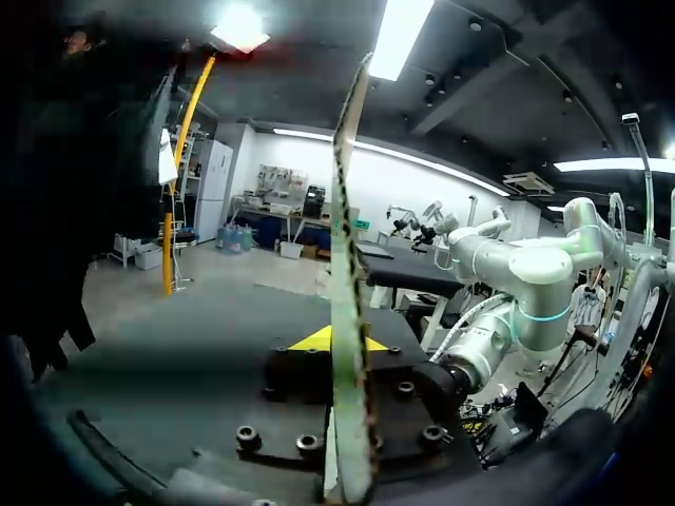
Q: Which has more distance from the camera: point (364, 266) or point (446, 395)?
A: point (364, 266)
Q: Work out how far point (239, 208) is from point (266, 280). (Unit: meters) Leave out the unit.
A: 2.3
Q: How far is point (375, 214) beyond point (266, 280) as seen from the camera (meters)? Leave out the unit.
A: 1.9
